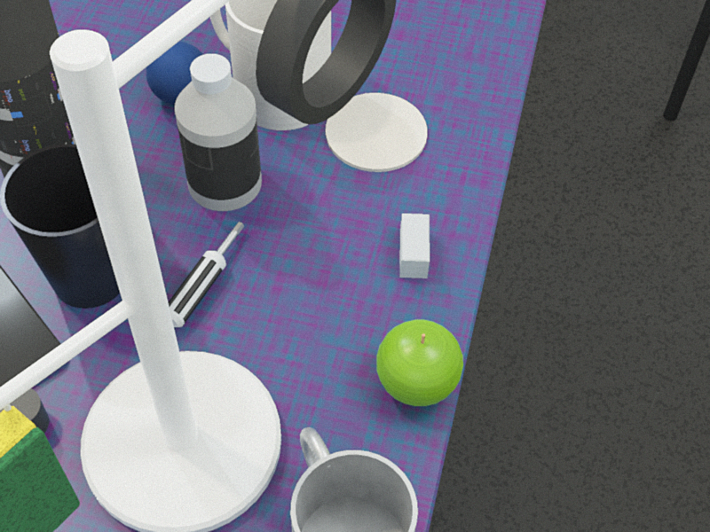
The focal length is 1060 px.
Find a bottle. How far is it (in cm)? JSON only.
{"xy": [218, 136], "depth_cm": 82.3}
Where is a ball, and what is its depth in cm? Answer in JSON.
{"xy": [171, 71], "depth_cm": 92.3}
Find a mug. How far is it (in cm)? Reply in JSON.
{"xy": [351, 492], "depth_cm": 74.5}
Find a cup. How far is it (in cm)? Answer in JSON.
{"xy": [60, 207], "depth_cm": 82.9}
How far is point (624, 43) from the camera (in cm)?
225.7
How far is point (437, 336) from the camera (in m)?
0.766
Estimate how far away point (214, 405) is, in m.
0.779
